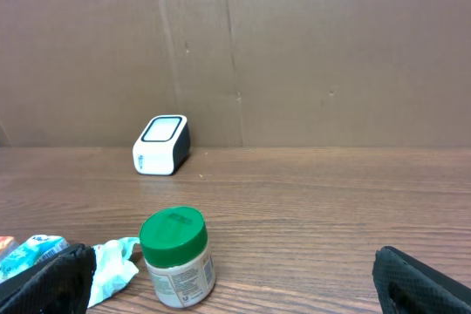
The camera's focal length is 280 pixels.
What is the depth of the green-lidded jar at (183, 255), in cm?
26.7
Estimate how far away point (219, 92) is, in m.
0.62
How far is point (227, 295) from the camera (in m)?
0.30
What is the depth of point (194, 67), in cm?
61.4
